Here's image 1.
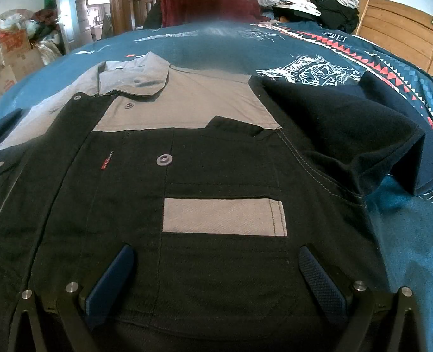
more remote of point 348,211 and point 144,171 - Point 144,171
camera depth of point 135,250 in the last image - 9.2cm
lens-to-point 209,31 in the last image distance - 55.7cm
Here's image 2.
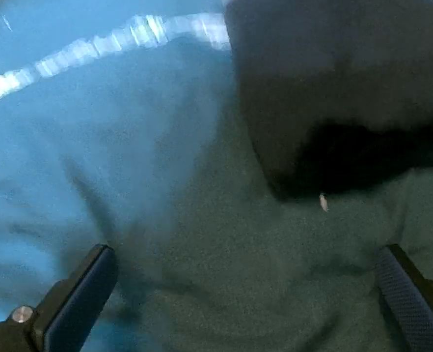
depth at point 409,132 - 11.3cm
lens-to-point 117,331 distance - 10.9cm
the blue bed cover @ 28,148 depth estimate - 17.1cm
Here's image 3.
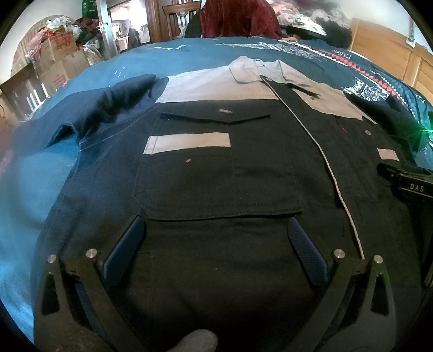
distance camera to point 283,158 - 12.5cm
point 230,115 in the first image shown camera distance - 18.1cm
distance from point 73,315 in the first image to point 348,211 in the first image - 15.0cm
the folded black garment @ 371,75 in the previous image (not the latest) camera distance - 13.1cm
